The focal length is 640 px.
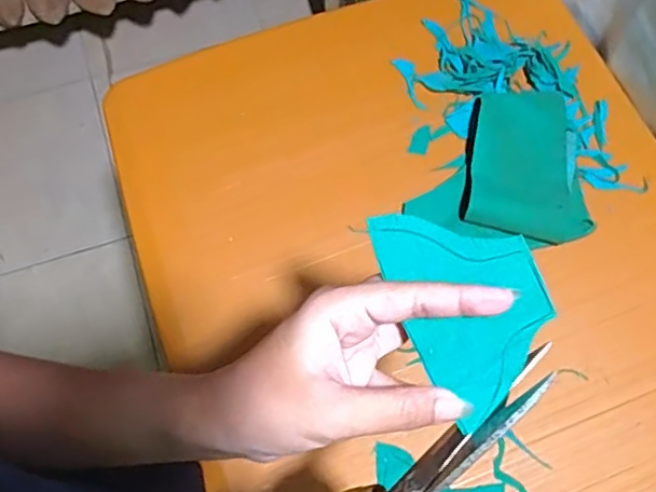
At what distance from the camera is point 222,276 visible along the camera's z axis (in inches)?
22.10

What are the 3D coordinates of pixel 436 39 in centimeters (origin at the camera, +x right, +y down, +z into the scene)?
(10.8, -20.5, 63.6)

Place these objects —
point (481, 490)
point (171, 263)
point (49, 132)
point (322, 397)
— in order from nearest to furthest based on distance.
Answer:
point (322, 397)
point (481, 490)
point (171, 263)
point (49, 132)

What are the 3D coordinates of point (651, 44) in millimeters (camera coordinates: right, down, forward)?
(286, -178, 561)

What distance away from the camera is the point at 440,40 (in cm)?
63.3

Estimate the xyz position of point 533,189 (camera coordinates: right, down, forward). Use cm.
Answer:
(17.9, -4.9, 55.5)

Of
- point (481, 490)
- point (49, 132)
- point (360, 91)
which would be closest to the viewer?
point (481, 490)

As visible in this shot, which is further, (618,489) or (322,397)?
(618,489)

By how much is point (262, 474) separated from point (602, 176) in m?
0.40

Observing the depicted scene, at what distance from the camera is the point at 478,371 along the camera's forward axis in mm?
268

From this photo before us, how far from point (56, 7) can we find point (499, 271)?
117.7cm

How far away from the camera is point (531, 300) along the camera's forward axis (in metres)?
0.26

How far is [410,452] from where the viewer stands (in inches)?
19.83

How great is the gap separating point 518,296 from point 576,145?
0.37 meters

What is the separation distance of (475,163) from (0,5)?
981mm

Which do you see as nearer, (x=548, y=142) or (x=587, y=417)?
(x=587, y=417)

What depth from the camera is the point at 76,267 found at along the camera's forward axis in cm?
126.9

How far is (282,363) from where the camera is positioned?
0.857ft

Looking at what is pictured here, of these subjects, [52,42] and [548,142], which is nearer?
[548,142]

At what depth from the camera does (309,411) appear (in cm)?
25.2

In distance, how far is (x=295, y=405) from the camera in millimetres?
252

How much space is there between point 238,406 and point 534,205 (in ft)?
1.23

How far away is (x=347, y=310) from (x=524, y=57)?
1.492ft
